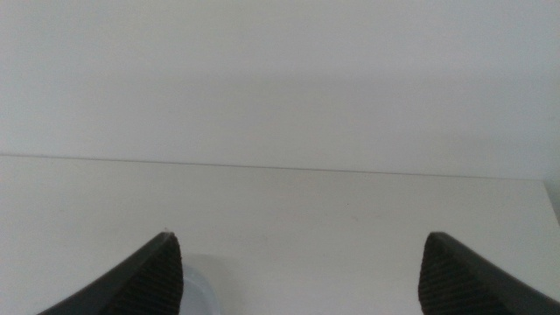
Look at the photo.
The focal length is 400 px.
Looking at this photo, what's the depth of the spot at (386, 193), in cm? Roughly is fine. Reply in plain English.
Maybe 59 centimeters.
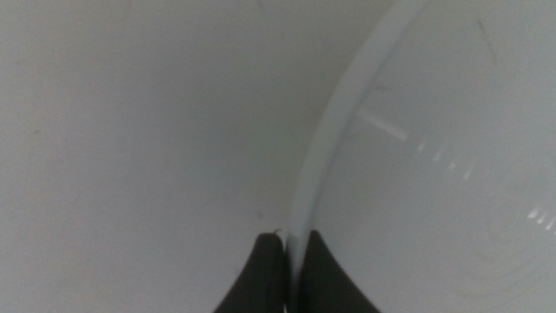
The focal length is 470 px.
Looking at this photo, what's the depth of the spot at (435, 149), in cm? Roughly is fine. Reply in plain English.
Maybe 13 centimeters.
